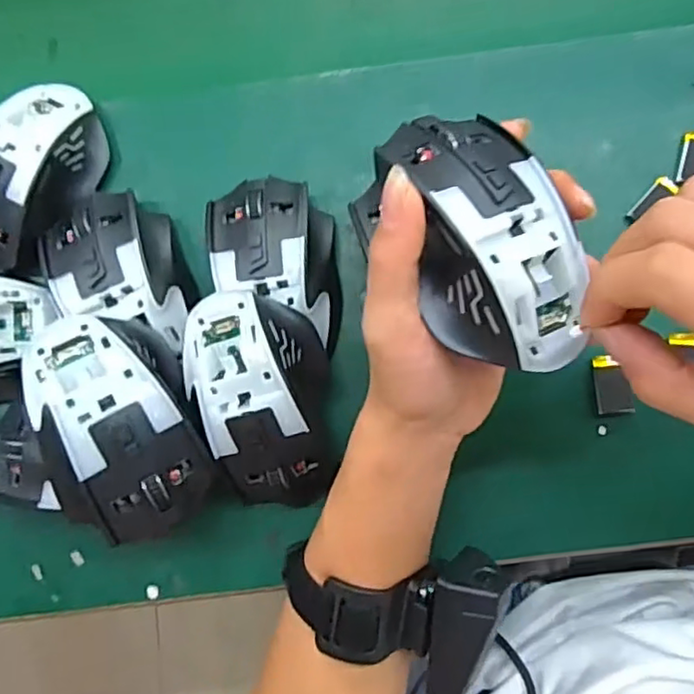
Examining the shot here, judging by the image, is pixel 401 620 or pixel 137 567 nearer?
pixel 401 620

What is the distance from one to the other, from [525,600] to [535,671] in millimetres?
41

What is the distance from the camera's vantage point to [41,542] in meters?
0.39

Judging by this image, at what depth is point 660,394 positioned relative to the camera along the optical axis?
21.0 cm

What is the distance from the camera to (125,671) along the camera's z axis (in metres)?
1.18

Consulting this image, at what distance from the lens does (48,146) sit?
0.37m

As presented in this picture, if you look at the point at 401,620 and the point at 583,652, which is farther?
the point at 583,652

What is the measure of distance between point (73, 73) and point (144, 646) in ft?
3.44

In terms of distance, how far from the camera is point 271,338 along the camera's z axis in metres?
0.32

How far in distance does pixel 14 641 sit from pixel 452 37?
1259mm

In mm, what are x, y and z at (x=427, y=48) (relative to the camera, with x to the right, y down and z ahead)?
(51, -189, 381)

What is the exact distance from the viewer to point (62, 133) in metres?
0.37

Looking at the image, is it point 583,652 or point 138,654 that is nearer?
point 583,652

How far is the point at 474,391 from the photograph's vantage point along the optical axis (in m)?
0.28

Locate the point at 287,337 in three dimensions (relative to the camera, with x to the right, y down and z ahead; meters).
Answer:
(-0.030, -0.006, 0.329)

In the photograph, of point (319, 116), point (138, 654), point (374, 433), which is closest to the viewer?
point (374, 433)

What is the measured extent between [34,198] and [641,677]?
42.6 centimetres

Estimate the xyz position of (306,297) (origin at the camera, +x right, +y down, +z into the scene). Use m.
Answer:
(-0.021, -0.028, 0.345)

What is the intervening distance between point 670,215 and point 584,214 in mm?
75

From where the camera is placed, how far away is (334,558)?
1.015 ft

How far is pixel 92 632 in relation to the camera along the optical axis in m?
1.19

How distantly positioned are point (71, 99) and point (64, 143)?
35 mm

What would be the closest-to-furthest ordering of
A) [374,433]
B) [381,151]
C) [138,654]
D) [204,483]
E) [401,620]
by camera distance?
1. [381,151]
2. [374,433]
3. [401,620]
4. [204,483]
5. [138,654]
